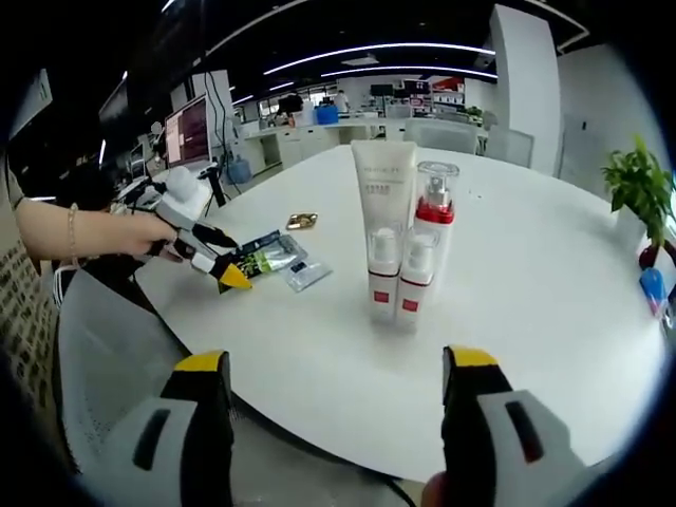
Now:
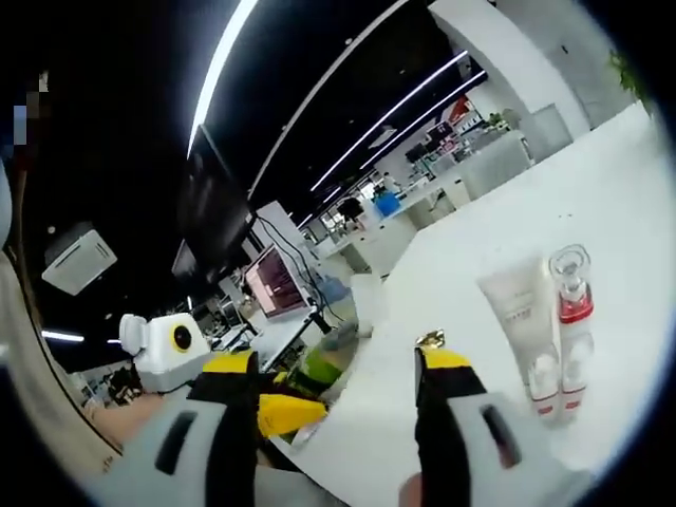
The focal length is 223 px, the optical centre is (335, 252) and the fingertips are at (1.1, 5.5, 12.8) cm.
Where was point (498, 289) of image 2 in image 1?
[366, 157]
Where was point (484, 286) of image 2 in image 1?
[355, 150]
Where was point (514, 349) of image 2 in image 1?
[366, 220]
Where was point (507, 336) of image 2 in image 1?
[362, 206]
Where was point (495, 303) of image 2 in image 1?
[361, 167]
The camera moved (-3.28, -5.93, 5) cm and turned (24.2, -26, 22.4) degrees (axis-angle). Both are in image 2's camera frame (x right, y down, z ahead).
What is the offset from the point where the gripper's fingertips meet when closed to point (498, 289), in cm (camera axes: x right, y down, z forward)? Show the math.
Match in image 1: (366, 157)
Lens distortion: too large to triangulate
Estimated depth ≈ 13.6 cm
Right of the camera ≈ 12.5 cm
Down from the camera ≈ 2.9 cm
Offset = (right, down, depth) - fingertips = (12.5, 2.9, 13.6) - (1.1, 5.5, 12.8) = (11.4, -2.6, 0.8) cm
Between the fingers? no
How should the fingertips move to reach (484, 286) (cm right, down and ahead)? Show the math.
Match in image 1: (355, 150)
Lens distortion: too large to triangulate
Estimated depth ≈ 14.4 cm
Right of the camera ≈ 11.6 cm
Down from the camera ≈ 2.7 cm
Offset = (right, down, depth) - fingertips = (11.6, 2.7, 14.4) - (1.1, 5.5, 12.8) = (10.5, -2.8, 1.6) cm
Between the fingers? no
